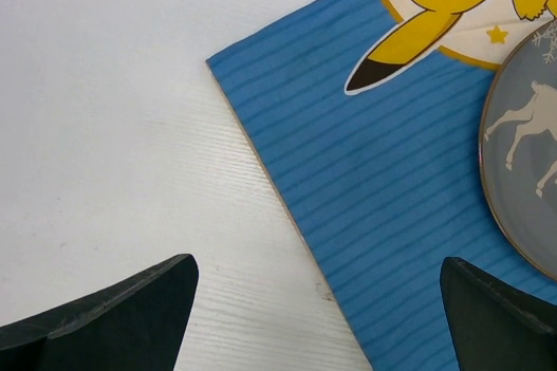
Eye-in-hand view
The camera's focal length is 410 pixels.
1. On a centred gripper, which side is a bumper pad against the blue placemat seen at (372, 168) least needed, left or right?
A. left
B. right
A. left
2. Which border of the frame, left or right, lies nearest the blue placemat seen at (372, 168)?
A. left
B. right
B. right
